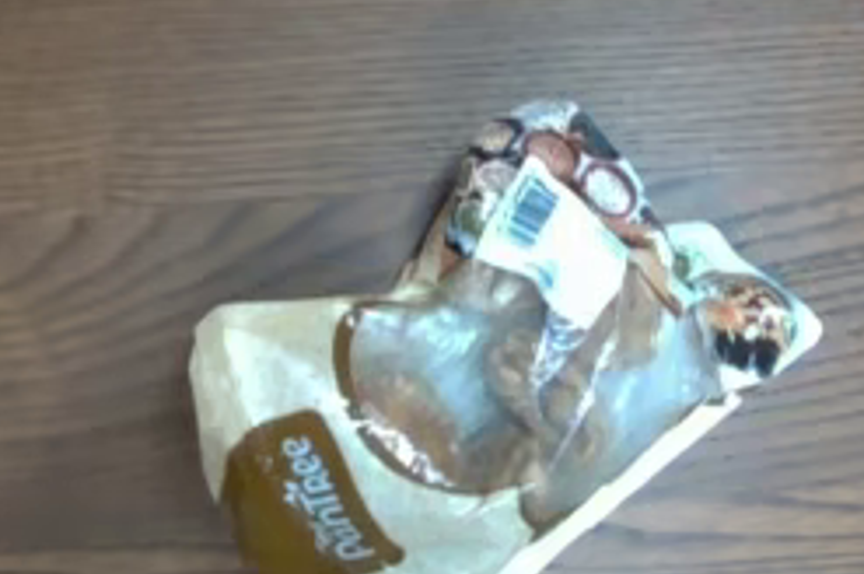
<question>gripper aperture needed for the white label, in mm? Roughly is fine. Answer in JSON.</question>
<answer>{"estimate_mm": 29}</answer>
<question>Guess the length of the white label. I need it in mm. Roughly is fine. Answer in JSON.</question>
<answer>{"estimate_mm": 47}</answer>
